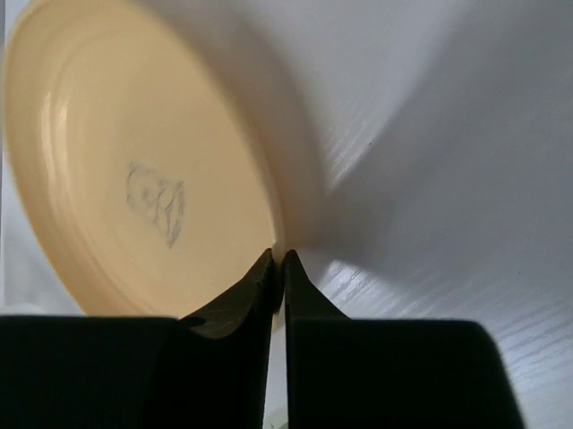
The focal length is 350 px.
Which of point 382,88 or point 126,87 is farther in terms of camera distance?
point 126,87

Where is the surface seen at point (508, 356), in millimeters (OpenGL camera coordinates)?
(76, -51, -123)

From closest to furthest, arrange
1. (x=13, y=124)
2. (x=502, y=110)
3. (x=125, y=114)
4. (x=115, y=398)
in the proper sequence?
(x=115, y=398) < (x=502, y=110) < (x=125, y=114) < (x=13, y=124)

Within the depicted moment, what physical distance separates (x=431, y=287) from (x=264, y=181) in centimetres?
7.9

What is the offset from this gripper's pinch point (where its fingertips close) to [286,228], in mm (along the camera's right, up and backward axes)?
(2, 12, -8)

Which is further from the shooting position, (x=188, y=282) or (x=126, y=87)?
(x=188, y=282)

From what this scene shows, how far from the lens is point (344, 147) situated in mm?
131

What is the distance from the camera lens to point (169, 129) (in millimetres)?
168

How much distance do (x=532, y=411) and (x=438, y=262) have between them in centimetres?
6.3

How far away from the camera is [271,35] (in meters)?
0.132

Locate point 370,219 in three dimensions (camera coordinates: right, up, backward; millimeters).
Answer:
(29, -3, -135)

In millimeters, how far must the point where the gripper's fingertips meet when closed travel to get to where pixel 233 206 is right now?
34

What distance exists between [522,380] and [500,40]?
0.113 meters

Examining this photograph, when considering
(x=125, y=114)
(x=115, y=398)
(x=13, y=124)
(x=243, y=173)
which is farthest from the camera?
(x=13, y=124)

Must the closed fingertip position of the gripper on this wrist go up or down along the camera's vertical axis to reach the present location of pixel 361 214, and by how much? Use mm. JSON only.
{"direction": "up", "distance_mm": 18}

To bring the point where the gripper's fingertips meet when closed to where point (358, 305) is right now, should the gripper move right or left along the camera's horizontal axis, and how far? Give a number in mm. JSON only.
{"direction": "right", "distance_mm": 33}

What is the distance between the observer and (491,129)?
10.5cm

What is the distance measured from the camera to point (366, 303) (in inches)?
5.80

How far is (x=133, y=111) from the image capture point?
0.579 ft

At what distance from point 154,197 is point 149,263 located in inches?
1.80

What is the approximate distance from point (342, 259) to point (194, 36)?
114 millimetres

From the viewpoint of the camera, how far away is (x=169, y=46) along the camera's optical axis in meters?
0.154

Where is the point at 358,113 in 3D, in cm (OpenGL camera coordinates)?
(2.3, 3.5, -12.4)

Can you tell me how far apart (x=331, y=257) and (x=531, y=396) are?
0.086 meters

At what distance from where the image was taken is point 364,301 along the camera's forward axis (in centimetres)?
14.7

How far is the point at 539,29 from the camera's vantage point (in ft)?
0.303
